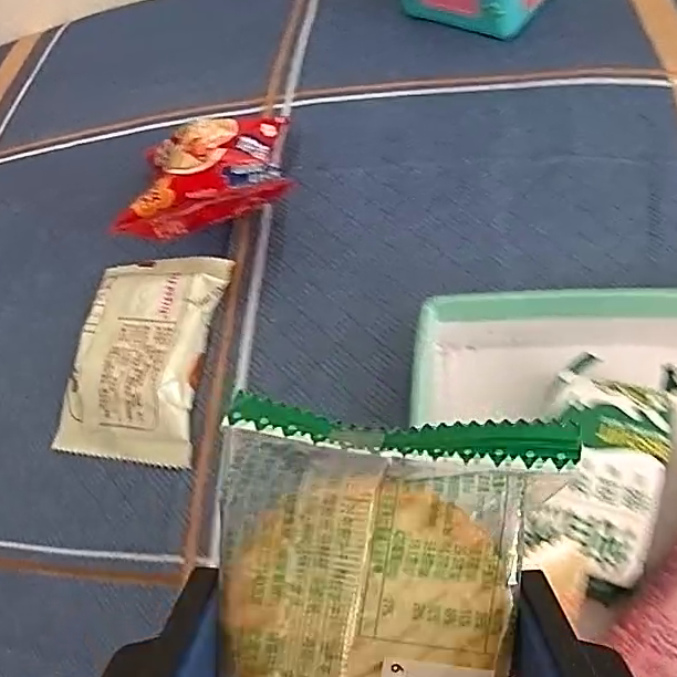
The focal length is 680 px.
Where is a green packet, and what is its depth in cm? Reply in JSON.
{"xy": [368, 552], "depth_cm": 10.9}
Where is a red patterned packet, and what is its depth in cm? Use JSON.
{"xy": [215, 167], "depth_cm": 25.0}
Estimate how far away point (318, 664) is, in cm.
10.8
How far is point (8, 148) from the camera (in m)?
0.358
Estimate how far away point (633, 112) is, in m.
0.278
